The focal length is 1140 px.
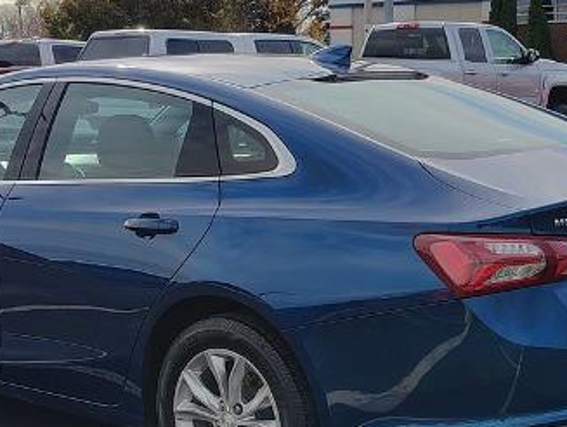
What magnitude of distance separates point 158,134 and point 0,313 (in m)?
1.03

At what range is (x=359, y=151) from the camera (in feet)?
12.7

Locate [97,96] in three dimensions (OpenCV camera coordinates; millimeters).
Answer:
(-755, -475, 4653)

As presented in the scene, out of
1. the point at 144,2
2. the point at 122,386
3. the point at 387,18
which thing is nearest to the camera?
the point at 122,386

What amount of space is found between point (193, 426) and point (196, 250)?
0.67 meters

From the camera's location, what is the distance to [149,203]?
4207 millimetres

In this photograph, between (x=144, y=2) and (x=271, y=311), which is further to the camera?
(x=144, y=2)

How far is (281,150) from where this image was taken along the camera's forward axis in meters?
4.02

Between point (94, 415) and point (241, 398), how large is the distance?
2.56ft

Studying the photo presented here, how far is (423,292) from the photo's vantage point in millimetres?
3489

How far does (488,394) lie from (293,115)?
126 centimetres

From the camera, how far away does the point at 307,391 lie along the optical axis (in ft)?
12.3

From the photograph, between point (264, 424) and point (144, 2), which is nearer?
point (264, 424)

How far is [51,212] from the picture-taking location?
4.49 m

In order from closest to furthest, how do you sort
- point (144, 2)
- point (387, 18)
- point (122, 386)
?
point (122, 386)
point (387, 18)
point (144, 2)

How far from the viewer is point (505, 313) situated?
341 cm

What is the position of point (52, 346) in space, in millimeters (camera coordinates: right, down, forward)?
(-918, 527, 4486)

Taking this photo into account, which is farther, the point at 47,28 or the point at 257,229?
the point at 47,28

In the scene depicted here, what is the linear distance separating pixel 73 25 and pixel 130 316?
194 ft

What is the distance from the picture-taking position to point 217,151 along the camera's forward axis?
165 inches

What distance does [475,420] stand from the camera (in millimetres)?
3459

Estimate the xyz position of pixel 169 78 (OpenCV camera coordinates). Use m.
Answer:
(-0.45, -0.52, 4.47)

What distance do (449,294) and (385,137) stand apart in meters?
0.77
